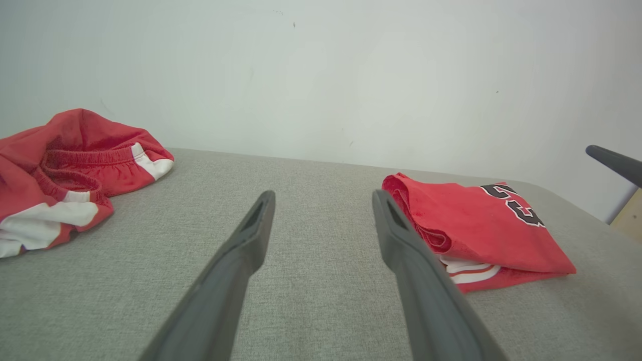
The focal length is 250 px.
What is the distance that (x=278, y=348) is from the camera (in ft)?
0.544

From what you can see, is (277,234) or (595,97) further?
(595,97)

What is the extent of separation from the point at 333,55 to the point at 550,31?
1.843ft

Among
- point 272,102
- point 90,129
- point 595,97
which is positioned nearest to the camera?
point 90,129

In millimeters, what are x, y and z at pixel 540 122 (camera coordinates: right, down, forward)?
(639, -146, 695)

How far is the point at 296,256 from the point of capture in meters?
0.232

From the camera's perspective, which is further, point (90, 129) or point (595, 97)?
point (595, 97)

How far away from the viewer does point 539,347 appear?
0.632 ft

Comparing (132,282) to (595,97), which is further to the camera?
(595,97)

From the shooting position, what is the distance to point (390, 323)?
7.58 inches

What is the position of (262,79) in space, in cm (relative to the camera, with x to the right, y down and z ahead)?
(-12.8, -20.7, 55.2)

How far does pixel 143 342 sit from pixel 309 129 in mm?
517

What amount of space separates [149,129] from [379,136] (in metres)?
0.559

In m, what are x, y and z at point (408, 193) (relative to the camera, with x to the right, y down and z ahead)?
(0.103, 0.025, 0.289)

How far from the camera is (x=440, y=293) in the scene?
0.061m

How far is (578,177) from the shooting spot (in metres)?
0.803

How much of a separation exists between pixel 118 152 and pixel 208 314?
0.313 metres

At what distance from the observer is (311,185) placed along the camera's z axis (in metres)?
0.359

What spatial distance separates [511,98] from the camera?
65.3 centimetres

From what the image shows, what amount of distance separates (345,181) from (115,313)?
0.305m

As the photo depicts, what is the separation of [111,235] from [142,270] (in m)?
0.059

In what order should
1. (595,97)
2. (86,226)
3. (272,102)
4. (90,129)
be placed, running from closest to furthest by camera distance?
(86,226) → (90,129) → (272,102) → (595,97)

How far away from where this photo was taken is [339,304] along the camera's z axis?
0.199 metres
